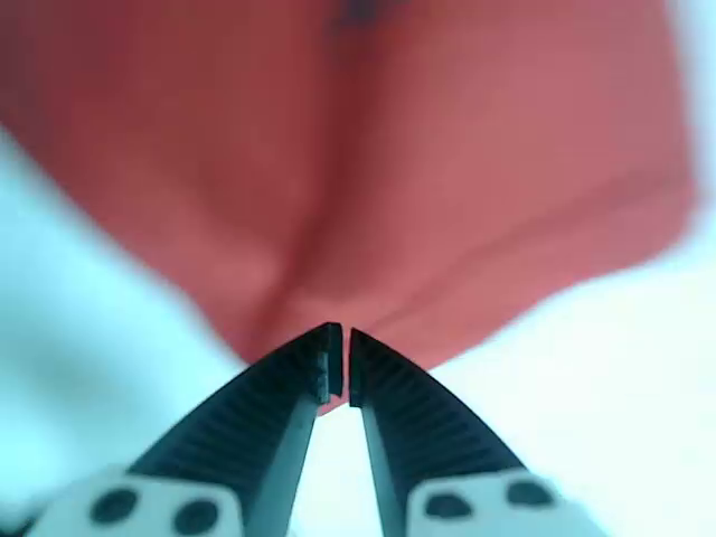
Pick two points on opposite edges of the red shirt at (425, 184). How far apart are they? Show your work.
True size ≈ 20.0 cm
Edges: (58, 184), (694, 184)
Size in the image = 694 - 58 = 636 px
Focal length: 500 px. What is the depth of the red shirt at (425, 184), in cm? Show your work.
Depth = focal length · true size / size in the image = 500 · 20.0 / 636 = 15.7 cm
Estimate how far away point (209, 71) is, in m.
0.146
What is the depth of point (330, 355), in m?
0.126
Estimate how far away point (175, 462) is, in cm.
8.3
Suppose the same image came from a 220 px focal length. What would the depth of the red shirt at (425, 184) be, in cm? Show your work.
Depth = focal length · true size / size in the image = 220 · 20.0 / 636 = 6.9 cm
